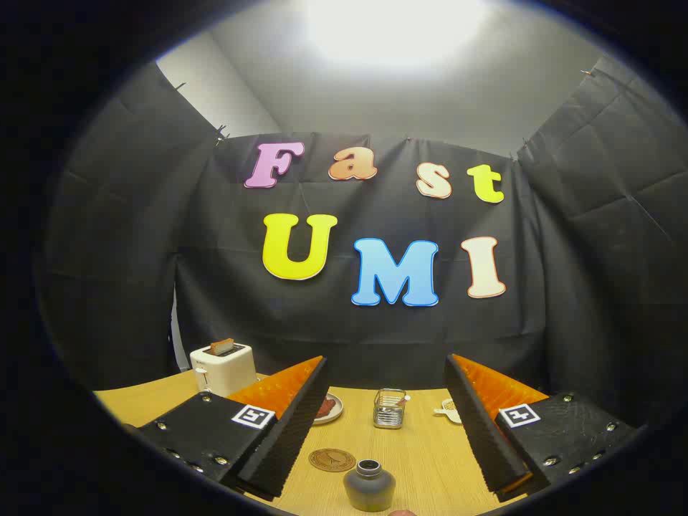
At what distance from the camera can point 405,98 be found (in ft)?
6.473

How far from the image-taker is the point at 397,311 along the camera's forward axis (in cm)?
77.9

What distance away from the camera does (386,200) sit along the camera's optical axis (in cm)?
94.2

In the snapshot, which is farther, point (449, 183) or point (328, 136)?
point (328, 136)

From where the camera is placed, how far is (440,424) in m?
0.380

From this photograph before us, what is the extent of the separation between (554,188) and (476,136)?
1.969 m

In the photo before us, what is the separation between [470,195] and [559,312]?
668 mm

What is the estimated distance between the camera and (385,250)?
0.853m

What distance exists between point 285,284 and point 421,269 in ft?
1.707

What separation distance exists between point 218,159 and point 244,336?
119.6 cm

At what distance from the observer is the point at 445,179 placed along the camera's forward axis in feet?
3.062

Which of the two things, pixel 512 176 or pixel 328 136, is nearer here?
pixel 512 176

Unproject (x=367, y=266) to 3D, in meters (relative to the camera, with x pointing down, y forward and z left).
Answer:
(0.037, 0.848, -0.084)

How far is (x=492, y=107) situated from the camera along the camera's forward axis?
159.8 cm

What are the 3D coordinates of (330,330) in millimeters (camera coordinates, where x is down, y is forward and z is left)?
(294, 810, 58)

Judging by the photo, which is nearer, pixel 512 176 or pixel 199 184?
pixel 512 176

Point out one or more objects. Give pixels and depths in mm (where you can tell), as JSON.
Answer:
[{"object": "clear glass cup", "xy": [389, 408]}, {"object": "wooden table", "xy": [421, 451]}, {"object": "white toaster", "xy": [222, 368], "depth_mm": 503}, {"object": "small dark grey bottle", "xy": [370, 486]}, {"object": "small plate", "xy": [327, 410], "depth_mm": 481}, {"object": "round brown coaster", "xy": [332, 459]}]

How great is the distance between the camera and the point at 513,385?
3.03 inches
